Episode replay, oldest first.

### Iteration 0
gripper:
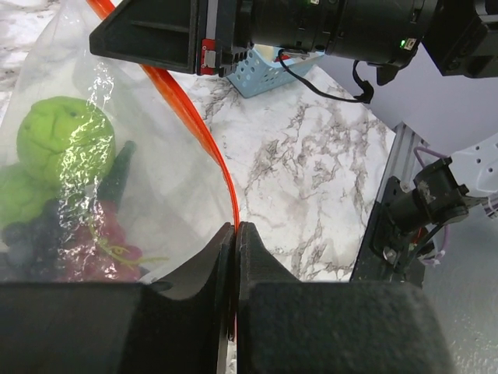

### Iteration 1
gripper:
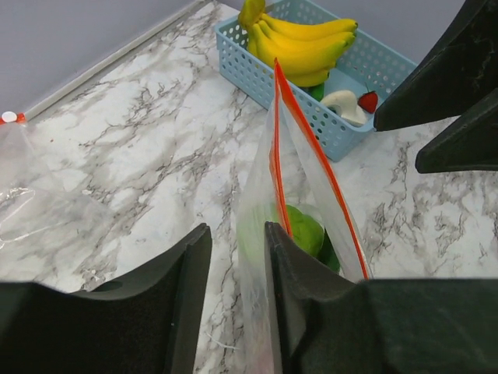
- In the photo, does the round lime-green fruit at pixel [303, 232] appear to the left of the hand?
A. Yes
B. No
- B. No
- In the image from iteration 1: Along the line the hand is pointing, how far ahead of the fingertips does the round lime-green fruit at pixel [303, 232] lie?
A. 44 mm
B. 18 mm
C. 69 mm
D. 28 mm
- C. 69 mm
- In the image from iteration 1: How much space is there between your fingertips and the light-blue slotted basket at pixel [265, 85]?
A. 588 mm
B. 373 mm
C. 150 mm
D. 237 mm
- B. 373 mm
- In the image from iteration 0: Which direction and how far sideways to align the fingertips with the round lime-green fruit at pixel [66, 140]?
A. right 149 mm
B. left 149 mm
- B. left 149 mm
